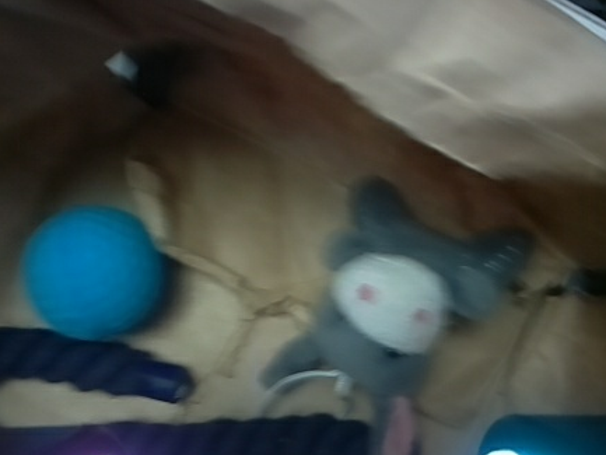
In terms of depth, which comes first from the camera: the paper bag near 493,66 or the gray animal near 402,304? paper bag
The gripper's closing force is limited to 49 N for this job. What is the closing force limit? The closing force limit is 49 N.
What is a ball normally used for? It is normally used for playing, such as throwing, rolling or catching.
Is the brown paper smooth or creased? The brown paper is creased.
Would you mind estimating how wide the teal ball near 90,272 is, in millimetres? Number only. 40
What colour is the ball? Bright blue
